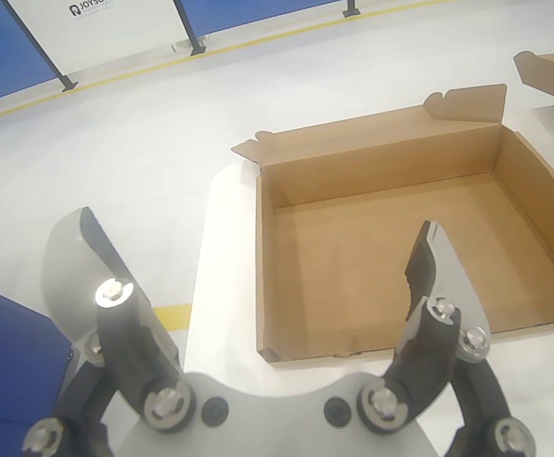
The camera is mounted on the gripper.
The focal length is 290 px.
larger camera distance the spot at pixel (425,380) or the spot at pixel (165,144) ... the spot at pixel (165,144)
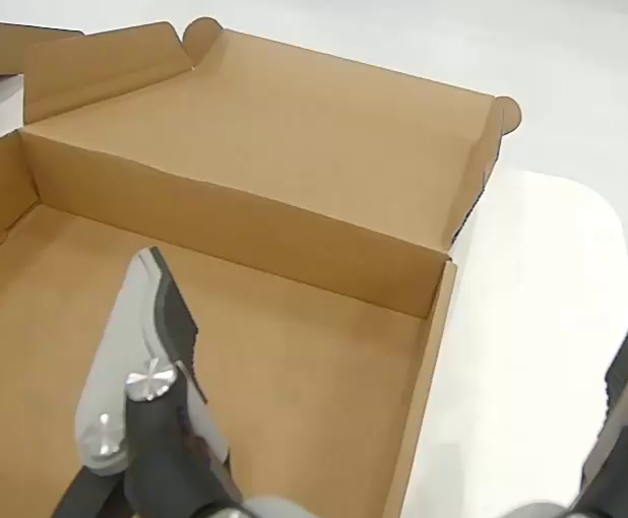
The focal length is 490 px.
larger camera distance the spot at pixel (40,181) or the spot at pixel (517,389) ... the spot at pixel (40,181)
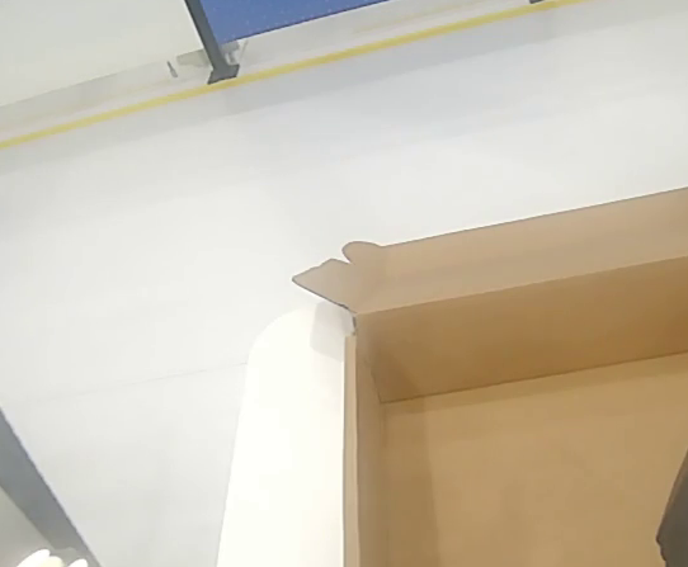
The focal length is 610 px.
larger camera distance the spot at pixel (513,339) or the spot at pixel (405,127) ... the spot at pixel (405,127)
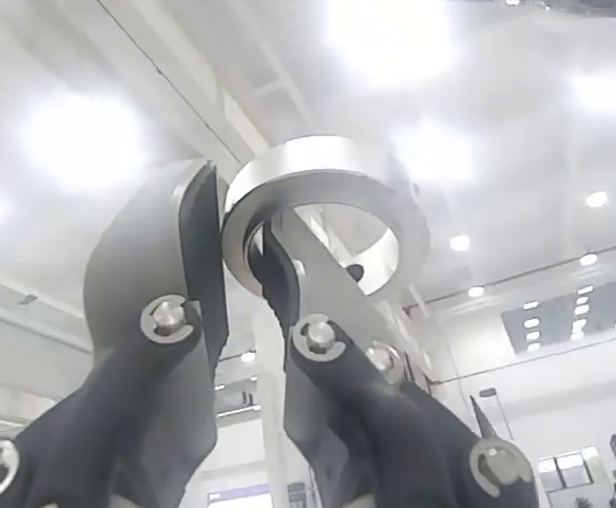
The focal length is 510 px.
larger camera distance the spot at pixel (608,185) or the spot at pixel (47,70) ... the spot at pixel (608,185)
